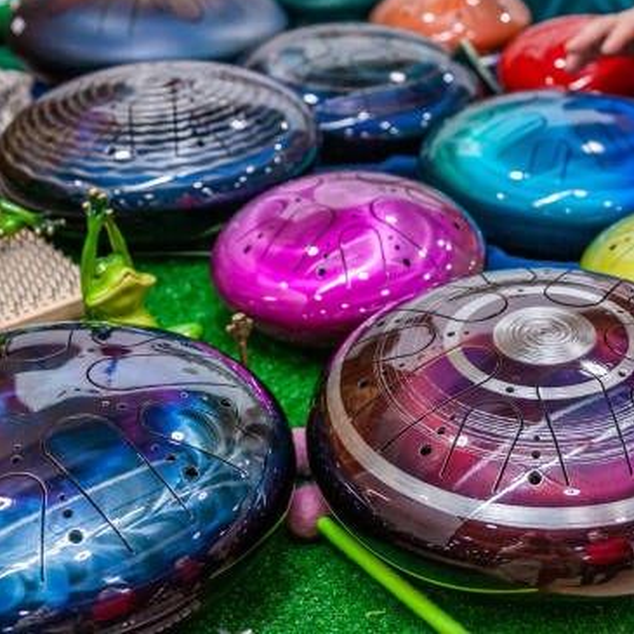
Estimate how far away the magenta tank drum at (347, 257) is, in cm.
97.9
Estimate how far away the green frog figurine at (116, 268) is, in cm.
91.8
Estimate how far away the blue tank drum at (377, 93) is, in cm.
136.1
